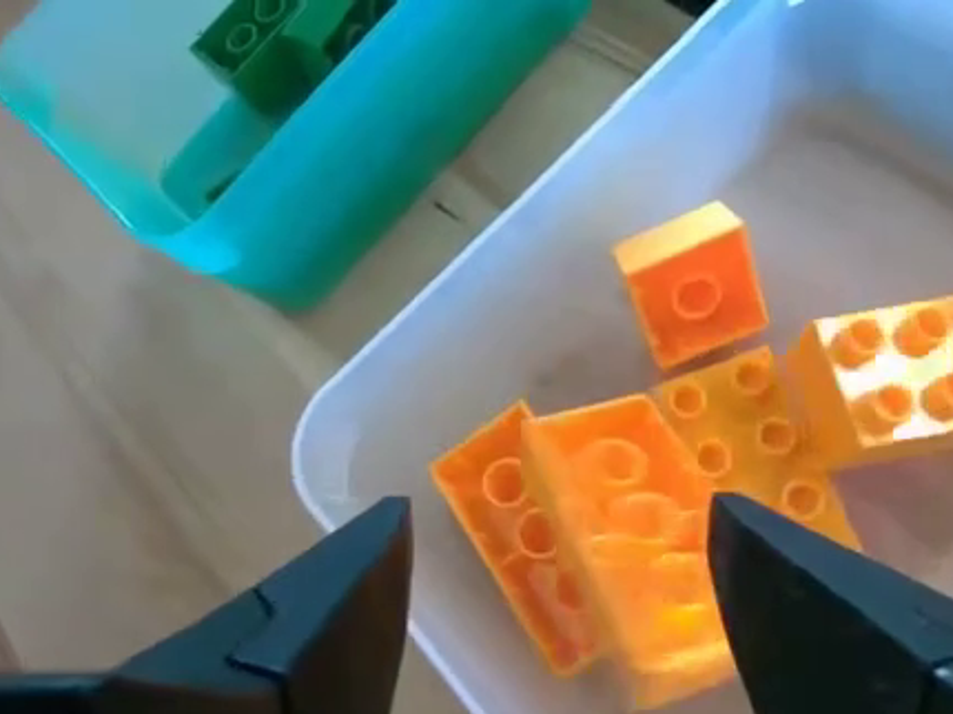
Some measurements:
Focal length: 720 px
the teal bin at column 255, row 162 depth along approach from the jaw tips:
11 centimeters
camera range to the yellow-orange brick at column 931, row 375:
16 centimeters
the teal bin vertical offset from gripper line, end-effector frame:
5 centimeters up
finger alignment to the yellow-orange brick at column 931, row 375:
9 centimeters right and 0 centimeters up
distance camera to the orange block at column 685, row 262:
19 centimeters
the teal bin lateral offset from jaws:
8 centimeters left
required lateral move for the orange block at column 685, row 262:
right
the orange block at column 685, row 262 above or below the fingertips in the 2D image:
above
